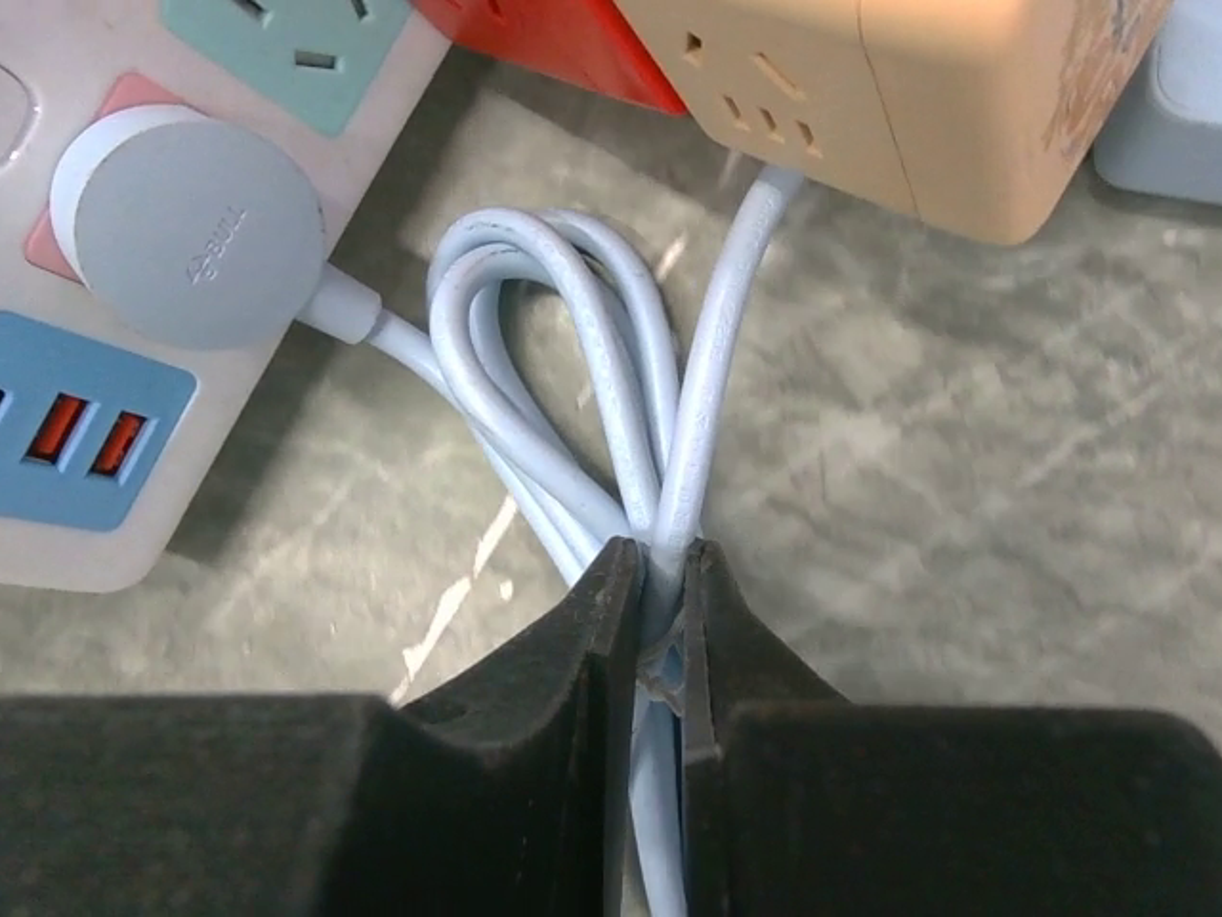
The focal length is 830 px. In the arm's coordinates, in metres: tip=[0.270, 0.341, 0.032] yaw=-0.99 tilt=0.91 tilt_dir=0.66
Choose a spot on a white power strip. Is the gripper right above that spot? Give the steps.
White power strip: at (48, 421)
Spot straight below the gripper: (680, 548)
Error right in the image ~ -0.099 m
Error up in the image ~ 0.023 m
Image right, in the arm's axes = (cos(yaw), sin(yaw)) = (cos(-0.99), sin(-0.99)) = (0.549, -0.836)
Image up, in the arm's axes = (-sin(yaw), cos(yaw)) = (0.836, 0.549)
Move = error right * image right + error up * image up = -0.099 * (0.549, -0.836) + 0.023 * (0.836, 0.549) = (-0.035, 0.095) m
New position = tip + move = (0.270, 0.341) + (-0.035, 0.095) = (0.235, 0.436) m
Length of the move = sqrt((-0.035)**2 + 0.095**2) = 0.101 m
Lined up (within 0.02 m)? 0.101 >= 0.02, so no
